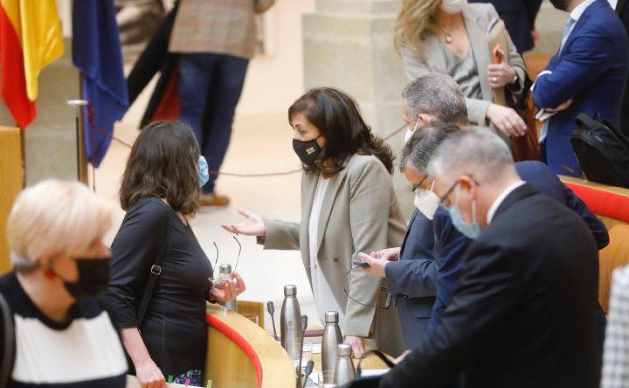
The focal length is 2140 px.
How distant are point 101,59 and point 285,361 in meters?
7.64

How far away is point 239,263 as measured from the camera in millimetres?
15633

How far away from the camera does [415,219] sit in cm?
855

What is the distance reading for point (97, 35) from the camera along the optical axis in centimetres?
1511

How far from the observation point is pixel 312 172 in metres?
10.0

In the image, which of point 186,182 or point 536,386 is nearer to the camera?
point 536,386

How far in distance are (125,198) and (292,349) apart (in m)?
1.22

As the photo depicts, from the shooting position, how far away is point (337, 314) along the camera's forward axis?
8.89 meters

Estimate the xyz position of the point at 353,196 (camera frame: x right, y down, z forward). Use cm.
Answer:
(18, 1, 975)

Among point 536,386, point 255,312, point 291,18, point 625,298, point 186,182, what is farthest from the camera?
point 291,18

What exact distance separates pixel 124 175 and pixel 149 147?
210mm

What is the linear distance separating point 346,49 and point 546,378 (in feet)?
41.6

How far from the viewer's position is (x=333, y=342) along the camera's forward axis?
8.76m

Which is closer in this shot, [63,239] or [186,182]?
[63,239]

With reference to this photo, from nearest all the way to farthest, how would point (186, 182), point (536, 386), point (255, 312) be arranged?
point (536, 386)
point (186, 182)
point (255, 312)

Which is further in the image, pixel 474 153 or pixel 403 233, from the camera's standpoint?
pixel 403 233

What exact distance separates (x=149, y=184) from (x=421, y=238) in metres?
1.12

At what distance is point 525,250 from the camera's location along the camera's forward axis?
5758 mm

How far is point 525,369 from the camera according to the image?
5.88 metres

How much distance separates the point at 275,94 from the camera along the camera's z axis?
26812 millimetres

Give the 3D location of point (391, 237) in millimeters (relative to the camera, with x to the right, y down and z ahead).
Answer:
(357, 200, 9922)

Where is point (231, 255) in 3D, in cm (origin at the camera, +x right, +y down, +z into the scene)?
(-61, 45, 1562)

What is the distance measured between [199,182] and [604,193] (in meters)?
2.48
